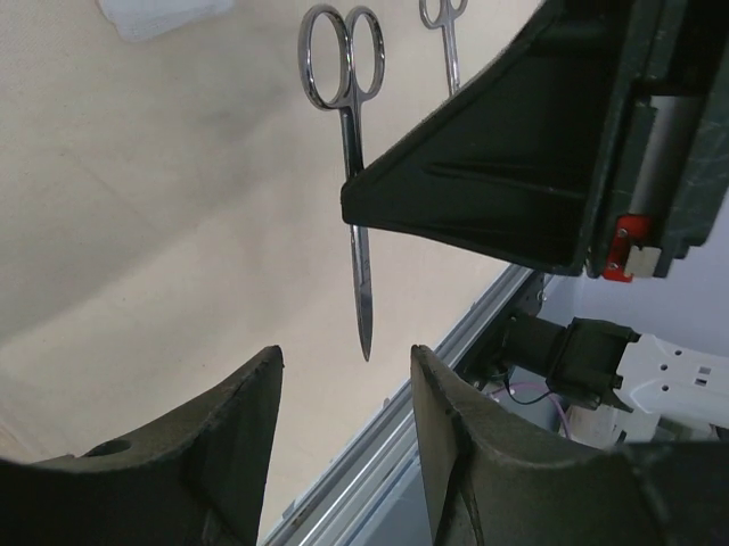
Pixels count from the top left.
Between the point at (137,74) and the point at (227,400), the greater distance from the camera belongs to the point at (137,74).
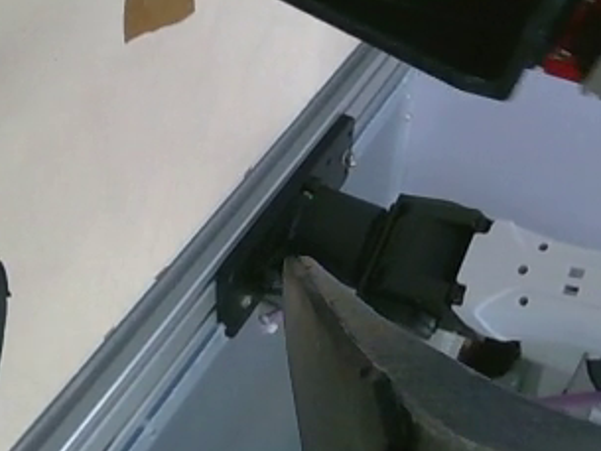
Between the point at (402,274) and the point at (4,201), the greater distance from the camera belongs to the point at (402,274).
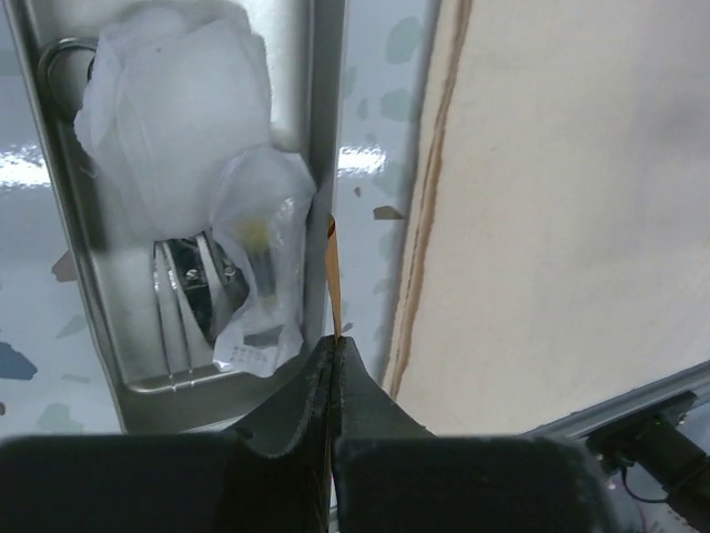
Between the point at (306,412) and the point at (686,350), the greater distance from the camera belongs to the point at (686,350).
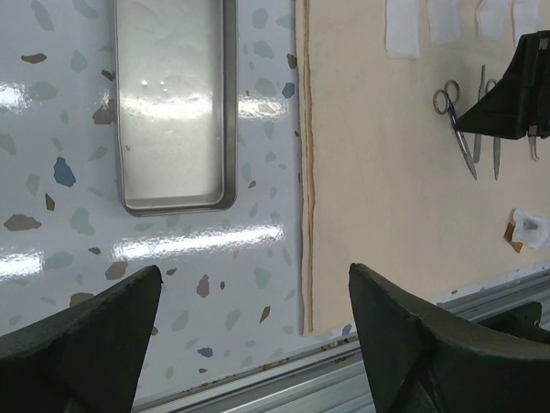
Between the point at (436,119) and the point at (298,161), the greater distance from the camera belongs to the point at (436,119).
